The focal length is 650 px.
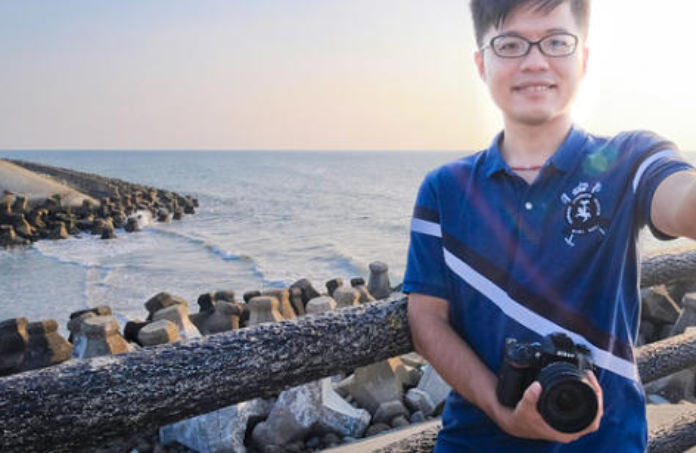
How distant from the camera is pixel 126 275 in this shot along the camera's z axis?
20.6 metres

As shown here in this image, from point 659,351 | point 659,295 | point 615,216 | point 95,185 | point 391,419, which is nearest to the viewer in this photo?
point 615,216

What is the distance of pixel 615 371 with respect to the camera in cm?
137

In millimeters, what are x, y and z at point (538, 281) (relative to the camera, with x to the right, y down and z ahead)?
(431, 123, 1402)

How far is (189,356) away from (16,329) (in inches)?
366

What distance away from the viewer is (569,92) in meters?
1.54

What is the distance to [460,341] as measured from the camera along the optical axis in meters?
1.45

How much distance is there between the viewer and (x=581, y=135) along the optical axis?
151 cm

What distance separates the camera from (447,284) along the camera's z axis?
1551 millimetres

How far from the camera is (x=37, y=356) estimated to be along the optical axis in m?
9.26

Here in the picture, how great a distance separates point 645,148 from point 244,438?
582cm

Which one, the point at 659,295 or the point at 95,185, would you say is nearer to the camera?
the point at 659,295

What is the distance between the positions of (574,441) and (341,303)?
10.2 m

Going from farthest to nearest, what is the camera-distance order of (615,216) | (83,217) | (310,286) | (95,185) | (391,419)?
(95,185) > (83,217) > (310,286) > (391,419) > (615,216)

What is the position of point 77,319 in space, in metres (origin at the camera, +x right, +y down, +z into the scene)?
(-4.25, 1.54, 11.43)

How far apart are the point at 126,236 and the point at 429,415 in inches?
1006

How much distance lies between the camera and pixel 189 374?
136 cm

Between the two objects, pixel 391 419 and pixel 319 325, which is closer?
pixel 319 325

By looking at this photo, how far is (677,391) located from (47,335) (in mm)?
8005

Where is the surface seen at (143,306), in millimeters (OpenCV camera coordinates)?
(-4666, 1922, 16411)

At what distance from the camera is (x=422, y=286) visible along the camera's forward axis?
1.56 metres

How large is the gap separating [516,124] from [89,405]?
42.8 inches

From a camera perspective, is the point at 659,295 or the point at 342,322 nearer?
the point at 342,322
